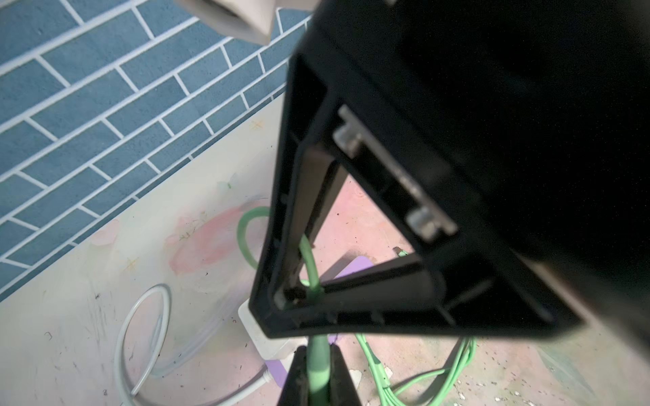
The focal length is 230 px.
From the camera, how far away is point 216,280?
0.323 m

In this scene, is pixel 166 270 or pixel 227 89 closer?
pixel 166 270

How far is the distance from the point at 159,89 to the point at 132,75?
37 millimetres

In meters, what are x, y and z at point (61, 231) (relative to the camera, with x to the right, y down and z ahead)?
(-0.422, 0.021, 0.374)

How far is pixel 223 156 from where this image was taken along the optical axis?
1.448 feet

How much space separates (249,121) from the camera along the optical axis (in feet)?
1.572

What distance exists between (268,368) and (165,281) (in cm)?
20.0

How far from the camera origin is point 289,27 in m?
0.455

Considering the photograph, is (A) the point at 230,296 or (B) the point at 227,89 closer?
(A) the point at 230,296

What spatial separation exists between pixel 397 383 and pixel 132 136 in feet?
1.661

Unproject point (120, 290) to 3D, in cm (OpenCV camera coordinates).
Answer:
(-29.4, 10.1, 33.9)

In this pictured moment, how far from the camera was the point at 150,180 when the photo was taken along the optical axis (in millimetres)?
434

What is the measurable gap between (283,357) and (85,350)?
28.3 centimetres

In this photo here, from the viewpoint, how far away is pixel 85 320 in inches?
12.76

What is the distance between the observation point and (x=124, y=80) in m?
0.334

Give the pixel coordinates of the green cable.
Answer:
(318, 372)

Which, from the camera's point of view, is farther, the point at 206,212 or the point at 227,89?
the point at 227,89

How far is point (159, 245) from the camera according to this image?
14.43 inches
